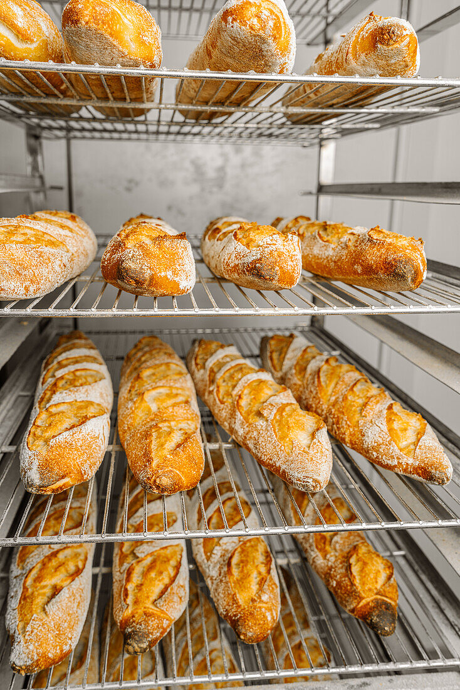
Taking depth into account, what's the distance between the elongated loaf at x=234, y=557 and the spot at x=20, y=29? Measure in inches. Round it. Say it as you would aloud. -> twenty-three inches
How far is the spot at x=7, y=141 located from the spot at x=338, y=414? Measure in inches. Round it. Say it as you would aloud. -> twenty-four inches
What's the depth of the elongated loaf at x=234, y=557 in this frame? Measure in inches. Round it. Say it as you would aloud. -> twenty-nine inches
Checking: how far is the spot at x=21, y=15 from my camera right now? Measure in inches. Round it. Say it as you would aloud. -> twenty-six inches
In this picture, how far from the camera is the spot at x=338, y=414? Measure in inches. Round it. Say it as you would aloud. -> thirty inches
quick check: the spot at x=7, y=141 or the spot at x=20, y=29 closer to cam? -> the spot at x=20, y=29
